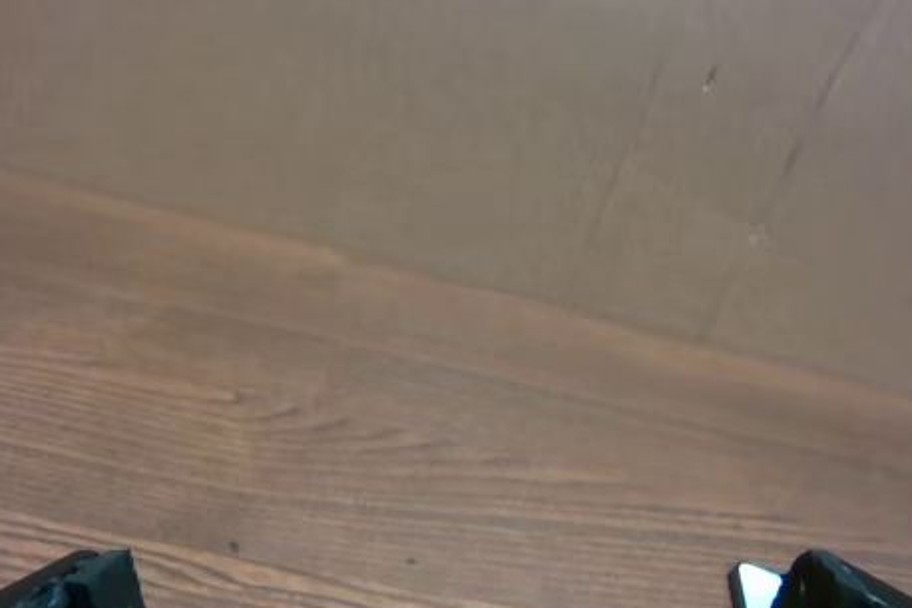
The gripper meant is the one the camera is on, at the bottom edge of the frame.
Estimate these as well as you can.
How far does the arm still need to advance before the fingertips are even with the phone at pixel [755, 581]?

193 mm

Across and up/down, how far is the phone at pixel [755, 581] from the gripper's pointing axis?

178 mm to the right; 192 mm down

